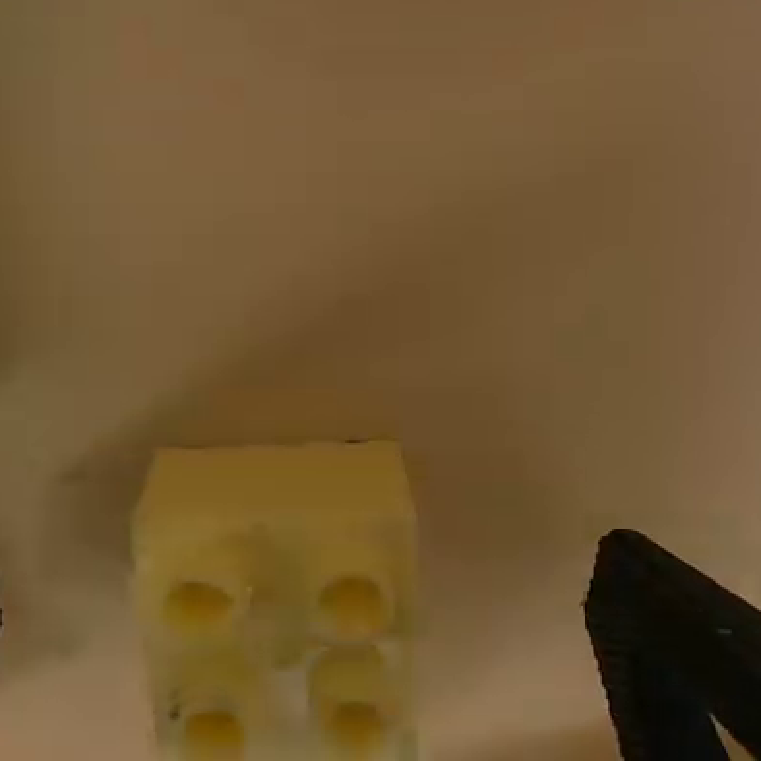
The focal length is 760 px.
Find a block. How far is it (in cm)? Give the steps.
Pixel: (272, 552)
Opposite edges: (134, 601), (413, 601)
Size in pixels = 413 - 134 = 279 px
Real size ~ 3.2 cm
Distance from the camera = focal length * real size / size in pixels = 760 * 3.2 / 279 = 8.7 cm
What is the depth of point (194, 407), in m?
0.102
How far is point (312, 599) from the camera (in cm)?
8.6
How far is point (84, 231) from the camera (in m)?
0.096
